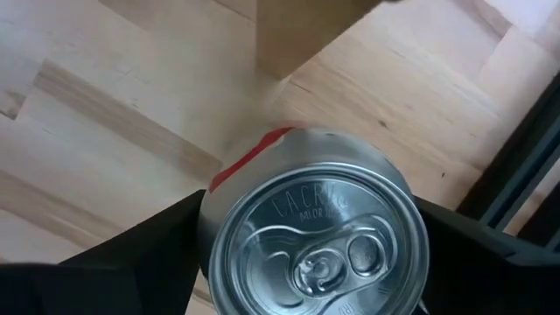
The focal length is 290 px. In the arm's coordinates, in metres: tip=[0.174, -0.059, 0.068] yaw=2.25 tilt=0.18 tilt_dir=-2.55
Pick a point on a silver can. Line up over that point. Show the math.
Silver can: at (313, 237)
Going straight down, the gripper lands at: (305, 203)
Error right in the image ≈ -0.001 m
Error up in the image ≈ 0.003 m
Image right, in the arm's axes = (cos(yaw), sin(yaw)) = (cos(2.25), sin(2.25)) = (-0.628, 0.778)
Image up, in the arm's axes = (-sin(yaw), cos(yaw)) = (-0.778, -0.628)
Move = error right × image right + error up × image up = -0.001 × (-0.628, 0.778) + 0.003 × (-0.778, -0.628) = (-0.002, -0.003) m
Target = tip + move = (0.174, -0.059) + (-0.002, -0.003) = (0.172, -0.062) m
Distance to move = √((-0.002)² + (-0.003)²) = 0.004 m
Lined up already (within 0.02 m)? 0.004 < 0.02, so yes
